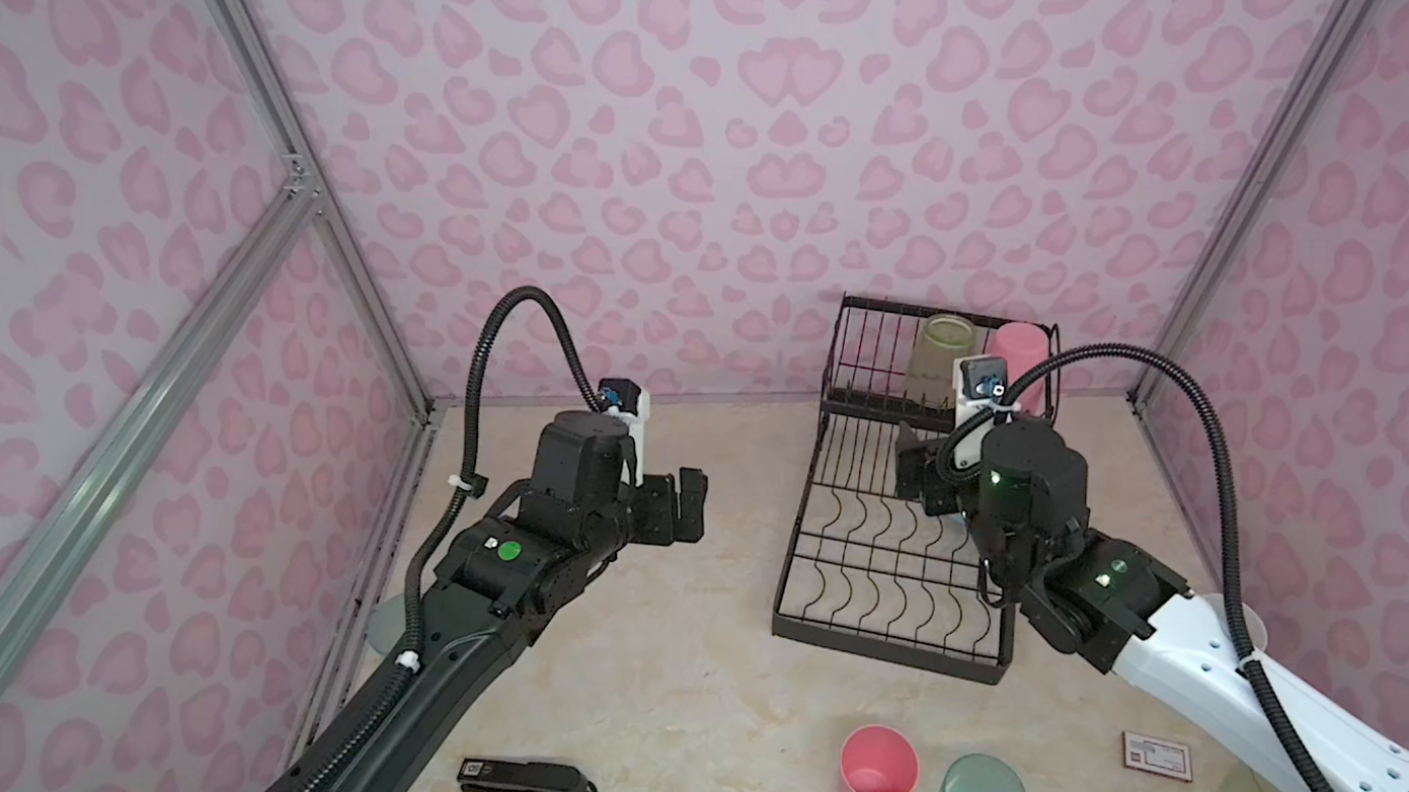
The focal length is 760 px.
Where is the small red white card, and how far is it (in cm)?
(1136, 750), 85.9 cm
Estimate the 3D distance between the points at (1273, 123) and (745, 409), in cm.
78.0
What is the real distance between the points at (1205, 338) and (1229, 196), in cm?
20.9
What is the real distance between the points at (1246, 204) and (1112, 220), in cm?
15.5
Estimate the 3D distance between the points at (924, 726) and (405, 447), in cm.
90.0
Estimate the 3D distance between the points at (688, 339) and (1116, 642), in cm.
81.2
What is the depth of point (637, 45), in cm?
86.6
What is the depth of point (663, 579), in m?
1.023
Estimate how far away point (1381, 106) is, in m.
0.814
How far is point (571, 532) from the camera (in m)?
0.551
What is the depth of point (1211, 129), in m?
0.933
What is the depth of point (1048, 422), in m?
0.657
